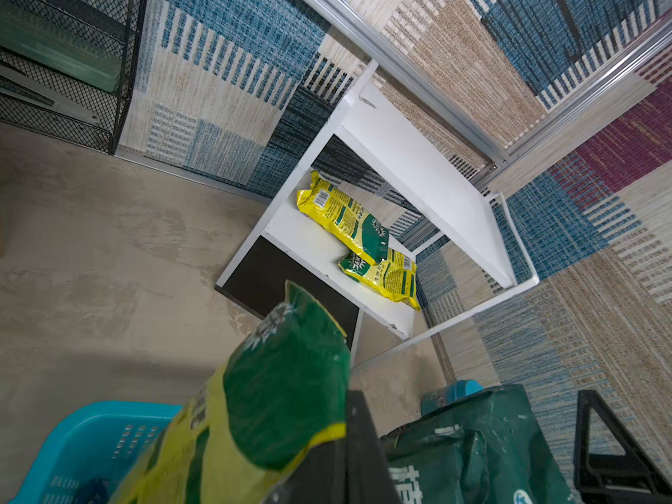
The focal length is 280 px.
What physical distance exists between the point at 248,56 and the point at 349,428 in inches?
21.29

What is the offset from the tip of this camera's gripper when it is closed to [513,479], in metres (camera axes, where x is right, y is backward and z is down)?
(0.162, -0.163, 0.150)

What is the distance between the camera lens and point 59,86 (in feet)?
1.256

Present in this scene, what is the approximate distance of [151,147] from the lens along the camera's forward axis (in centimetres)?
55.8

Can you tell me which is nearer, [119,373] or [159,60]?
[119,373]

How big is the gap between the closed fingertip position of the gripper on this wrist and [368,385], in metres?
0.518

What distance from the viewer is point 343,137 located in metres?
0.279

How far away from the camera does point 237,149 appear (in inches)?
23.52

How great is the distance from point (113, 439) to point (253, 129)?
0.493 meters

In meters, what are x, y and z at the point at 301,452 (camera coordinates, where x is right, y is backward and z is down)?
(-0.009, -0.079, 0.052)

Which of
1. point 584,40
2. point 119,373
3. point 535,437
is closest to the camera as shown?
point 535,437

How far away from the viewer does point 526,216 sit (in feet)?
2.302

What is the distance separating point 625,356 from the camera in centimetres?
51.1

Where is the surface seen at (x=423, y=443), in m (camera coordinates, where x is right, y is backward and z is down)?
(0.089, -0.283, 0.180)

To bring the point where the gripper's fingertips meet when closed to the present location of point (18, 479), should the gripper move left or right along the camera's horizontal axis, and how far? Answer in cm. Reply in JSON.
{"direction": "left", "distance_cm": 30.1}

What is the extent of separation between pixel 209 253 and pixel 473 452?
0.473 meters

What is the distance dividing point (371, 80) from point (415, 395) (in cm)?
61.8

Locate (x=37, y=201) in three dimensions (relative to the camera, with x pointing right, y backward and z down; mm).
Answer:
(-415, -407, -66)

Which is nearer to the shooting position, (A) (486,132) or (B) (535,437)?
(B) (535,437)

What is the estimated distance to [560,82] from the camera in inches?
21.87

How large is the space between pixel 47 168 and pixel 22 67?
12.9cm

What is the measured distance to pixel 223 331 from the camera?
462 millimetres

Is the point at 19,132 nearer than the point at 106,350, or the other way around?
the point at 106,350

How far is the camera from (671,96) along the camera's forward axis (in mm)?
517

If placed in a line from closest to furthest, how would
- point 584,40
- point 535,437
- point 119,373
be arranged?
point 535,437
point 119,373
point 584,40

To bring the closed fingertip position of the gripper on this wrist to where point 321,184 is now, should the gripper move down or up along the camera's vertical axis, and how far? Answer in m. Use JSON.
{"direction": "up", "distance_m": 0.154}

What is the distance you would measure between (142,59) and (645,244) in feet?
3.074
